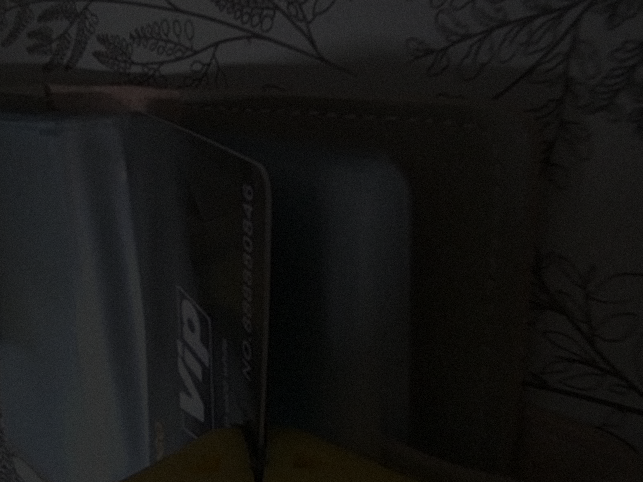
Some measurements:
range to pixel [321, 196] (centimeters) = 8.4
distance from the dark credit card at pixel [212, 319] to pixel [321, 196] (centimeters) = 3.0
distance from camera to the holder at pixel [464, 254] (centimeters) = 8.4
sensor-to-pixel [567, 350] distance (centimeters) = 8.3
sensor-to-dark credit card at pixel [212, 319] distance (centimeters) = 10.1
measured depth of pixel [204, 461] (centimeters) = 8.0
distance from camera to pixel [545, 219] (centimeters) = 8.1
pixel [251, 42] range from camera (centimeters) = 10.0
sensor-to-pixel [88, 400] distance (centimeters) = 14.1
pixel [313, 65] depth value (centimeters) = 9.5
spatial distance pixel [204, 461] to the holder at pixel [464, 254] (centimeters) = 4.3
